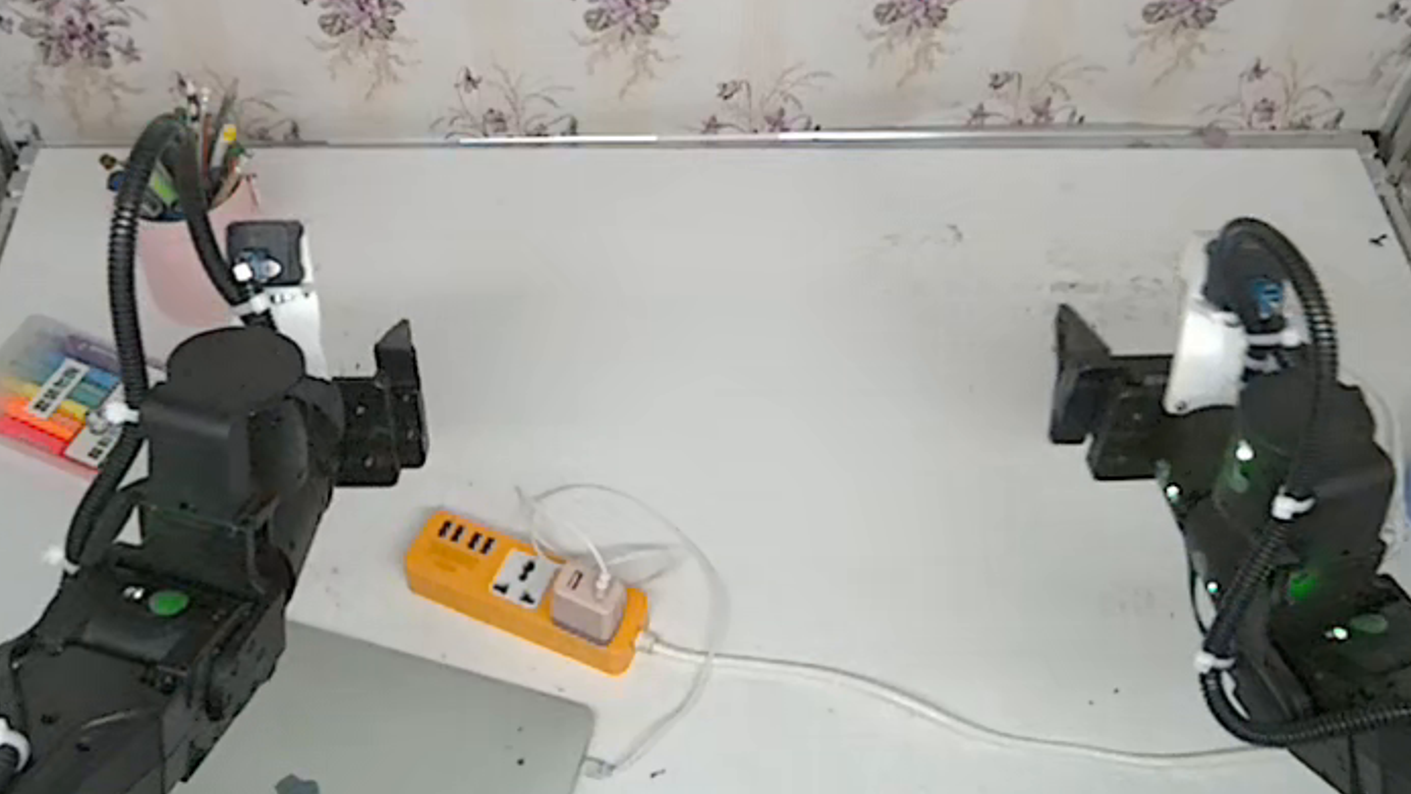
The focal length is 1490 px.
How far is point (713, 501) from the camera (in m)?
0.998
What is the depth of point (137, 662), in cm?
56.6
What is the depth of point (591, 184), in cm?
121.5
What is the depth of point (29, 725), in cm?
53.1
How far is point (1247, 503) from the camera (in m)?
0.651
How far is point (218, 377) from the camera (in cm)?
61.1
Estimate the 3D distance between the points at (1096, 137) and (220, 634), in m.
0.894
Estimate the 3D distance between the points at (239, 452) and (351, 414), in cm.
12.6
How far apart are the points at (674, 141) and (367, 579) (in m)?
0.470
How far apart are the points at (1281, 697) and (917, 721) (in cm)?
30.2
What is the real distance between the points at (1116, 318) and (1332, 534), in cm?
50.5
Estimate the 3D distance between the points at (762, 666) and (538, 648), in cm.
14.1
